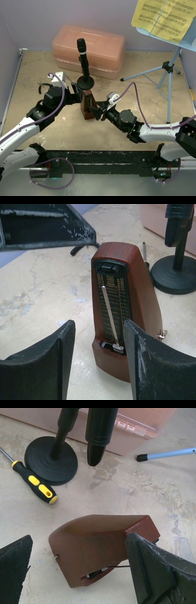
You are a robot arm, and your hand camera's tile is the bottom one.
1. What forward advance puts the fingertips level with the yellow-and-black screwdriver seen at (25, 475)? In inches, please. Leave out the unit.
7.0
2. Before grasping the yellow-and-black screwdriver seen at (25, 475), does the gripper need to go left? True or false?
True.
